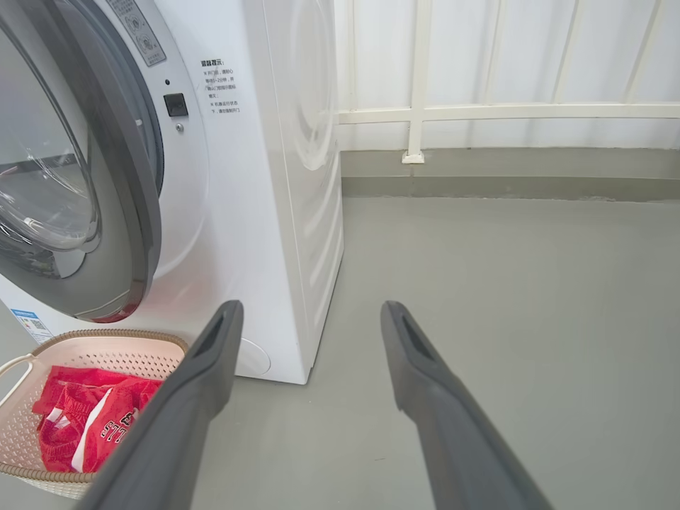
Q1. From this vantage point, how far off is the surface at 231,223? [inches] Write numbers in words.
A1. fifteen inches

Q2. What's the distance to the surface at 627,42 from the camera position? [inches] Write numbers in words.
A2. thirty-seven inches

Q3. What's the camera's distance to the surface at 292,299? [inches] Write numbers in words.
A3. seventeen inches

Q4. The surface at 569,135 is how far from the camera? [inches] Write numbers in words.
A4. forty-five inches

